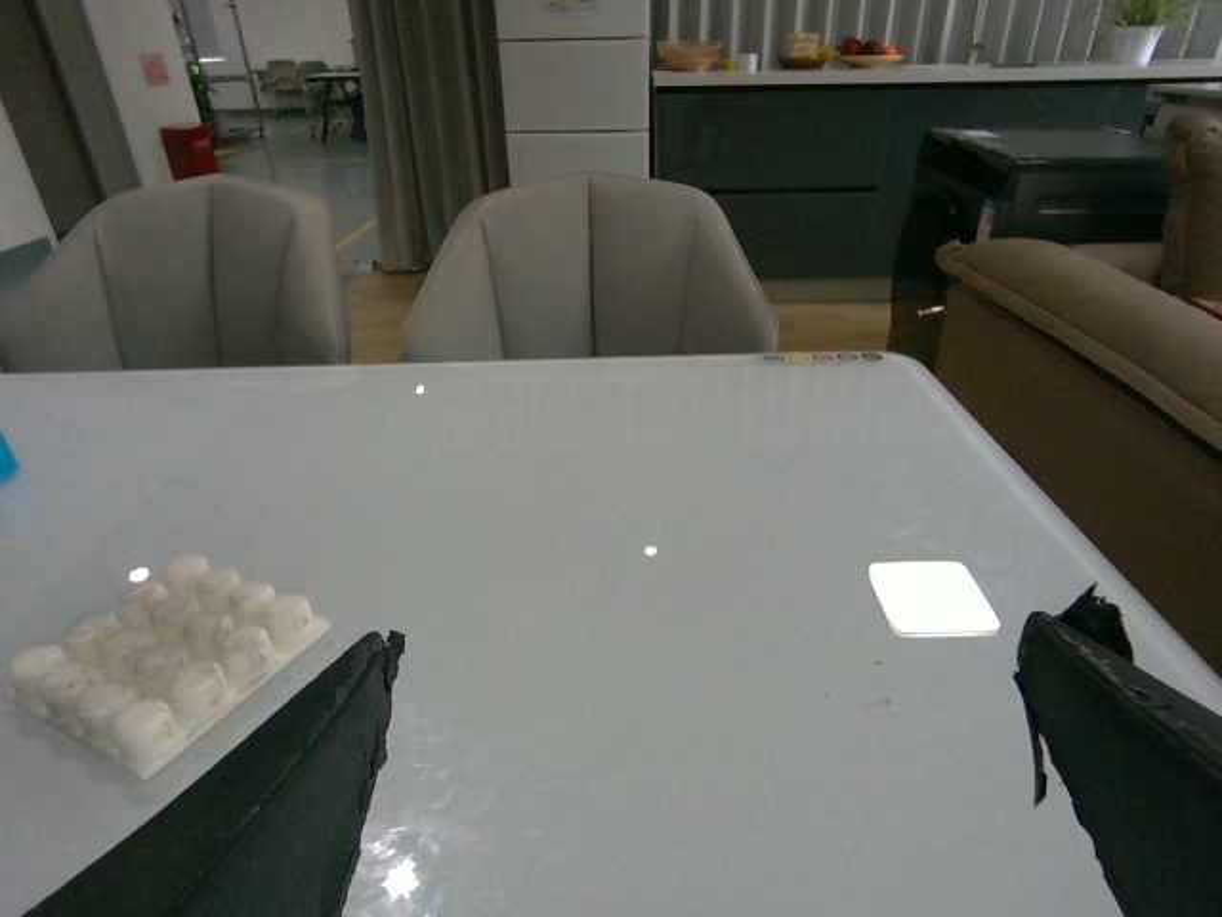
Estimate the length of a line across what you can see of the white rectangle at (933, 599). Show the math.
Actual size ~ 7.3 cm
Edge pixels: (879, 599), (986, 599)
Apparent size = 986 - 879 = 107 px
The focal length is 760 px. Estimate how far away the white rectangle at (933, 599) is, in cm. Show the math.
Depth = focal length * actual size / apparent size = 760 * 7.3 / 107 = 51.9 cm
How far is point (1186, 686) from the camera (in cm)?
43.8
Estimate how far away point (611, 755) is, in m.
0.41
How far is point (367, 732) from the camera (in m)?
0.09
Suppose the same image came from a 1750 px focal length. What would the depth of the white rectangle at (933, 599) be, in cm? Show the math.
Depth = focal length * actual size / apparent size = 1750 * 7.3 / 107 = 119.4 cm
